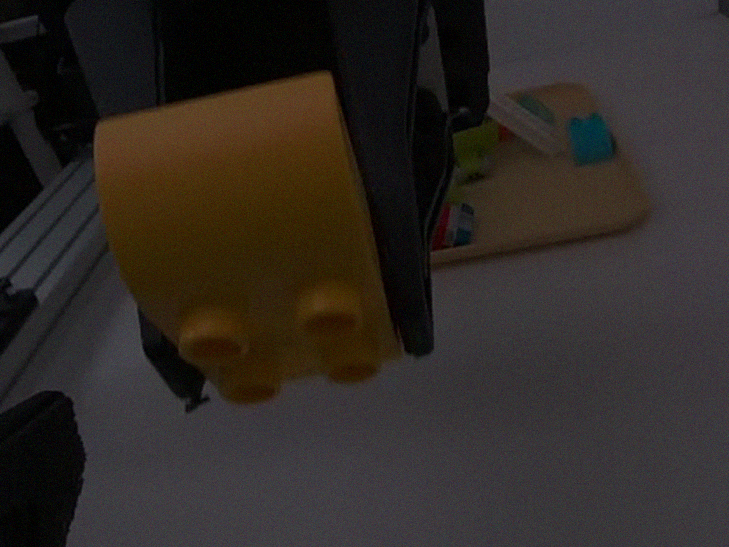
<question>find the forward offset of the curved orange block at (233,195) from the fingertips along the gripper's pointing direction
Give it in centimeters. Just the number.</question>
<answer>0.8</answer>
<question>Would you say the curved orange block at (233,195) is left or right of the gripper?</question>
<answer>left</answer>
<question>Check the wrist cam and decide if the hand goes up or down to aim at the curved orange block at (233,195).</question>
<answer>up</answer>
